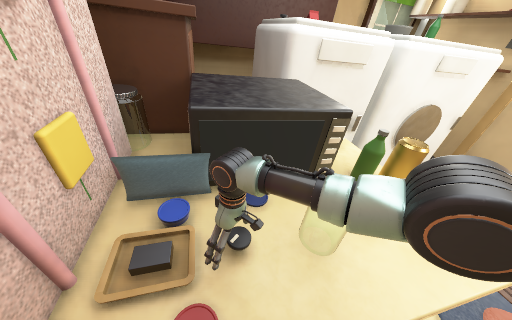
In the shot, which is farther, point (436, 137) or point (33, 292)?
point (436, 137)

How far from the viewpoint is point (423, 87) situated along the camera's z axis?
1448 millimetres

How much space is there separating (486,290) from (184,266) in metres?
0.827

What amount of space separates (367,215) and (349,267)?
420mm

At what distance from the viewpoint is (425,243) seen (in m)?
0.188

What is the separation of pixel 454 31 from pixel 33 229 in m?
3.776

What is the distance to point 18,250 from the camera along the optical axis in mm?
328

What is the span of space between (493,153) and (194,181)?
307.4 cm

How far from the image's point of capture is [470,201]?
155mm

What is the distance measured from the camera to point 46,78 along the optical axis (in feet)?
1.344

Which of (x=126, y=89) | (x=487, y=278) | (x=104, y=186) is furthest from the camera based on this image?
(x=126, y=89)

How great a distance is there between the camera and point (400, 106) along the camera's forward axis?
1.499m

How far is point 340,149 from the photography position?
1.119 metres

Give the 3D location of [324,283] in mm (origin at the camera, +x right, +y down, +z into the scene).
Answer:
(178, 321, 492)

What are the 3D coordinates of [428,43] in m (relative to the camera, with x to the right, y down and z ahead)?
(1.178, -0.795, 1.292)

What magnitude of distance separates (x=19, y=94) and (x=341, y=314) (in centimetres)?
79.8

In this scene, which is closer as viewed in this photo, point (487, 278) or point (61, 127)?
point (487, 278)

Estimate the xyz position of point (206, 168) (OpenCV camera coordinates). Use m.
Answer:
(-0.168, 0.029, 0.642)

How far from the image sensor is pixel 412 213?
0.610ft

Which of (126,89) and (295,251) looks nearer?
(295,251)

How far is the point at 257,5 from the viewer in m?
1.960

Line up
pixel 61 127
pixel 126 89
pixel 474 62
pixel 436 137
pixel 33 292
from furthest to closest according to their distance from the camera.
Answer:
pixel 436 137, pixel 474 62, pixel 126 89, pixel 61 127, pixel 33 292

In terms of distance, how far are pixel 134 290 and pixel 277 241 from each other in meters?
0.372
